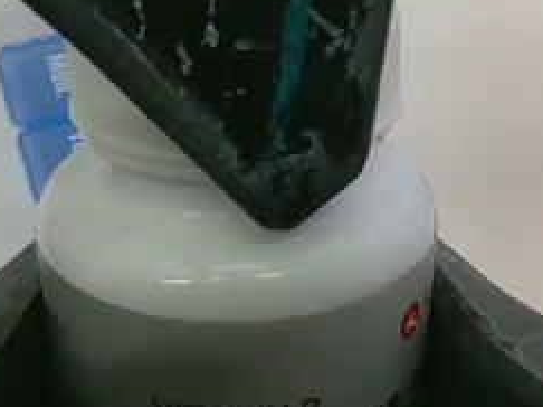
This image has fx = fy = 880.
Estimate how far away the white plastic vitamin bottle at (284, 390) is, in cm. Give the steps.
True size ~ 4.5 cm
Endpoints: (53, 368), (418, 403)
Apparent size = sqrt((418 - 53)**2 + (403 - 368)**2) = 367 px
Depth = focal length * true size / apparent size = 880 * 4.5 / 367 = 10.8 cm
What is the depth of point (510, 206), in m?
0.394
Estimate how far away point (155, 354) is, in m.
0.092
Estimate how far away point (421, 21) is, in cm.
38.0
